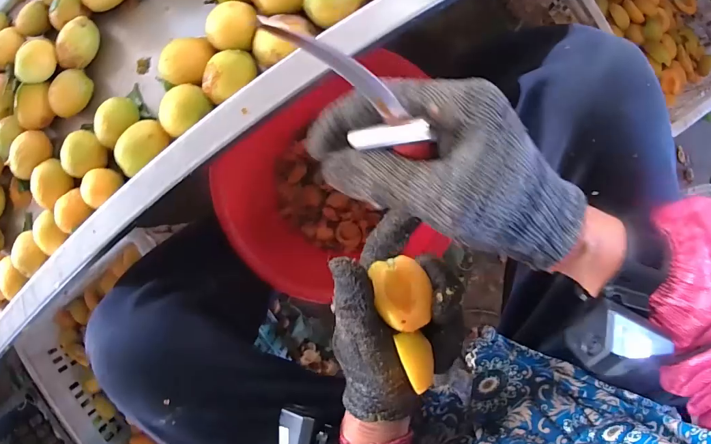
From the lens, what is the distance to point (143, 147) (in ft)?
0.963

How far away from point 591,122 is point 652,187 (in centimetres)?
6.6

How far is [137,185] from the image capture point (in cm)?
28.1

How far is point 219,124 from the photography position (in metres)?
0.273

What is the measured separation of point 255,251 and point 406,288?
27.9 centimetres

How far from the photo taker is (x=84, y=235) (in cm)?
28.8

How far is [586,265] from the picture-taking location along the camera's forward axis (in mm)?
195

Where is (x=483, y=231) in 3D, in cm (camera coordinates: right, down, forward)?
(5.5, 0.4, 17.6)

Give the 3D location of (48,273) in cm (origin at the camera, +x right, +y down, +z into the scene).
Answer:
(-26.7, 4.9, 29.3)

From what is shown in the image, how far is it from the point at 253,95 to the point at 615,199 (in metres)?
0.263

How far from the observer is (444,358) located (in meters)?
0.275

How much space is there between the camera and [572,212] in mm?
184

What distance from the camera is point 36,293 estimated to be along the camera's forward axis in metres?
0.292

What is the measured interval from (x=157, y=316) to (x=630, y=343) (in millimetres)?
303

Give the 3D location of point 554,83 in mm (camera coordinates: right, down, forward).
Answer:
(141, -97, 263)

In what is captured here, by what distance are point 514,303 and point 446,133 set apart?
237 mm

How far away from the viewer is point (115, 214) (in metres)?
0.285
